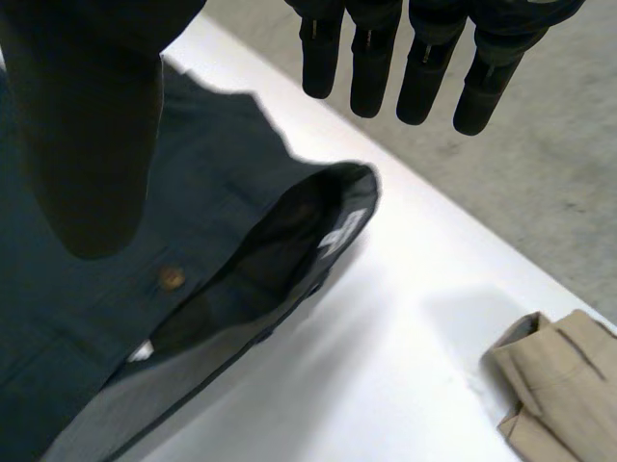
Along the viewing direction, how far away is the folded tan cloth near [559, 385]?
29.1 cm
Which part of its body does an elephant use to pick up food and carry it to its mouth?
Its trunk
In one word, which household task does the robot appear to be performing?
Folding
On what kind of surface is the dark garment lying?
The dark garment is lying on a white, flat surface.
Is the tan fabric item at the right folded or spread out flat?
The tan fabric item is folded.
